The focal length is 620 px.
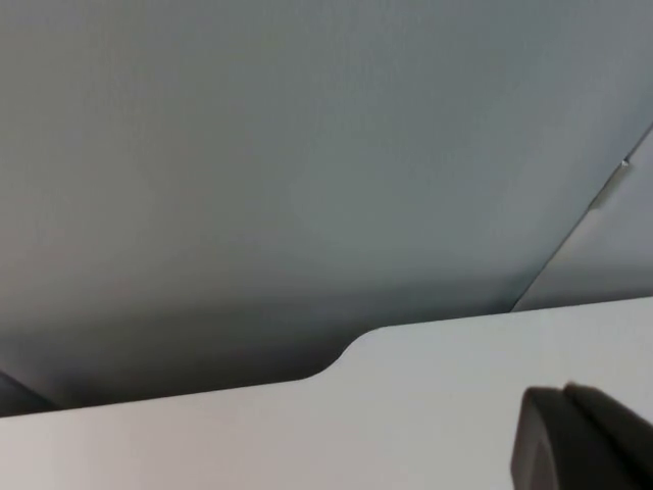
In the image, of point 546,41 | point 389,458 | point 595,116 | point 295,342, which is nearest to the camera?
point 546,41

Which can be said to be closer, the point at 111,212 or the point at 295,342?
the point at 111,212

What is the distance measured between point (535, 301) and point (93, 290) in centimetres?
32.5

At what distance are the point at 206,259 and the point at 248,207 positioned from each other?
0.06m

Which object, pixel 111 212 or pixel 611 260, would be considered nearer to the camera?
pixel 111 212

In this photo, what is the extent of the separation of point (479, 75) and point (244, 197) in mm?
129

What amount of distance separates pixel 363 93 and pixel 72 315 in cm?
26.2

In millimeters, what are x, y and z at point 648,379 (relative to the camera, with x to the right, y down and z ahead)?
(218, 79, 424)

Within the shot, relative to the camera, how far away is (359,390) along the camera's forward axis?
415 mm

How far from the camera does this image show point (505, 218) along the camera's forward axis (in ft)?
1.23

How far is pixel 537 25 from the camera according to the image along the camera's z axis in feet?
0.81

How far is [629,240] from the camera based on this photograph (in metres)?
0.42

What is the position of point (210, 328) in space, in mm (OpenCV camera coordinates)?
(-85, 49, 464)

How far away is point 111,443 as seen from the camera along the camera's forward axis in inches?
15.55

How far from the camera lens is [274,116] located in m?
0.27

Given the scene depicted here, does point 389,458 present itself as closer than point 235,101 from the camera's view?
No

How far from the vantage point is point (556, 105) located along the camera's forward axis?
28.8cm

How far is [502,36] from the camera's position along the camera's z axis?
0.25m

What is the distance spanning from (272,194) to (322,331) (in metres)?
0.20

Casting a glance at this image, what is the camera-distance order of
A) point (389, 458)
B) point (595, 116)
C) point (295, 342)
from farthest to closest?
point (295, 342), point (389, 458), point (595, 116)

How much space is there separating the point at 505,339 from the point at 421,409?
0.08m

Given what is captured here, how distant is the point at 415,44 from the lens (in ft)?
0.81

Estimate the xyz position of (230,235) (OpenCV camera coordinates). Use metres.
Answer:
(-0.054, -0.016, 0.352)
